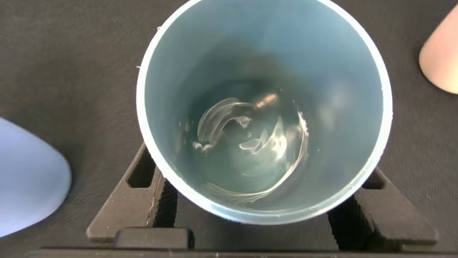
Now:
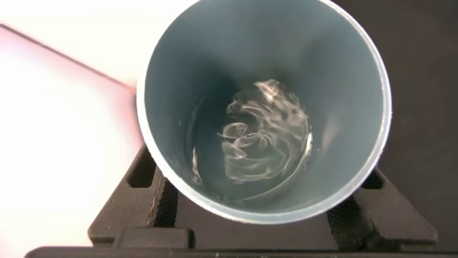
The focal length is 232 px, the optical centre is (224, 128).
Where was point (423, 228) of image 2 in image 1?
on the gripper
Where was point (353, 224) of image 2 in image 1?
on the gripper
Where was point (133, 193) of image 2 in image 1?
on the gripper
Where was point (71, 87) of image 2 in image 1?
out of view
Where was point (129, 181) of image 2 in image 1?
on the gripper
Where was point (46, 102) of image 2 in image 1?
out of view
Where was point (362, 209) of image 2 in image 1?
on the gripper
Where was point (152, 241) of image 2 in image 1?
on the gripper
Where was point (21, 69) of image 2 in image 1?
out of view
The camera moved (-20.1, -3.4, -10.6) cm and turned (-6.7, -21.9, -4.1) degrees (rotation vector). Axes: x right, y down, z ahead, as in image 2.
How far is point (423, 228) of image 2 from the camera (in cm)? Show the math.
Match in image 1: it moves with the camera, so can't triangulate
Depth by eye ≈ 6.8 cm
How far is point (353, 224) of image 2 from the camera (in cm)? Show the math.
Match in image 1: it moves with the camera, so can't triangulate
Depth by eye ≈ 7.9 cm
